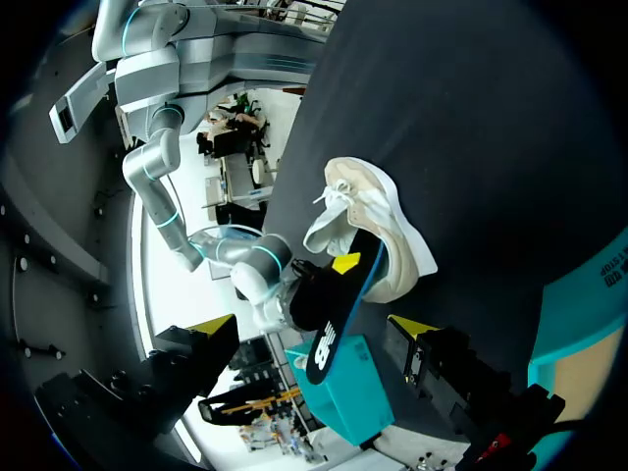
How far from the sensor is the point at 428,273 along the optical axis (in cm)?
27.0

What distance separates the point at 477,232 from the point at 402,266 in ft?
0.38

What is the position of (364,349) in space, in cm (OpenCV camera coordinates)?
(13.1, 27.3, 45.8)

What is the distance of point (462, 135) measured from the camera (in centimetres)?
19.0

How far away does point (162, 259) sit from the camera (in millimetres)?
2816

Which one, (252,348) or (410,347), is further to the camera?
(252,348)

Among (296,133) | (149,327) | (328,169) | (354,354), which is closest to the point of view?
(328,169)

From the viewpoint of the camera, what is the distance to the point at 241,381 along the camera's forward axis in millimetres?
2166

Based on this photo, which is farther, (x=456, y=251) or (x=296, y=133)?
(x=296, y=133)

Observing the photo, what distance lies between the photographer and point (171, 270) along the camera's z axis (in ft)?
9.24

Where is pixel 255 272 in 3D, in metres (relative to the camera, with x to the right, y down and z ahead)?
(-0.122, 0.068, 0.433)

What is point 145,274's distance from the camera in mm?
2586

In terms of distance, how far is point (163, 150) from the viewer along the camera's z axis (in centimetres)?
43.4

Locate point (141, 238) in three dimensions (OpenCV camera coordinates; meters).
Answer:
(-3.023, -0.031, 2.767)

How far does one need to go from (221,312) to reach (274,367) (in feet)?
3.83

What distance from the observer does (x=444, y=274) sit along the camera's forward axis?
10.31 inches

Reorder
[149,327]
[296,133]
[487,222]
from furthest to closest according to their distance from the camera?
[149,327], [296,133], [487,222]

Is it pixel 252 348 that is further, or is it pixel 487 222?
pixel 252 348

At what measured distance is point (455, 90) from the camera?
0.17m

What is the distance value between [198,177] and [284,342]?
11.701 feet

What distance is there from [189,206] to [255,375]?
3.09 m

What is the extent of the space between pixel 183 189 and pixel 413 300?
4.31m

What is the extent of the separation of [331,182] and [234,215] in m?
1.98
